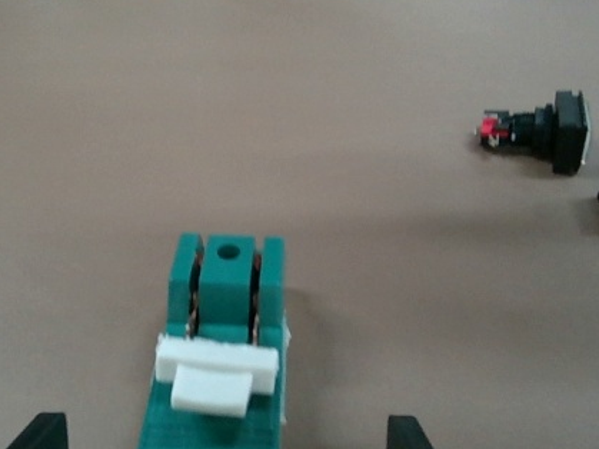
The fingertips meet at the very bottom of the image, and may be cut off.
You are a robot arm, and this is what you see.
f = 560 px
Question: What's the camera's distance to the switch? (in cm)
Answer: approximately 17.0 cm

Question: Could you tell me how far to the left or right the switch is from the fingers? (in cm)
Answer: 0.4 cm to the left

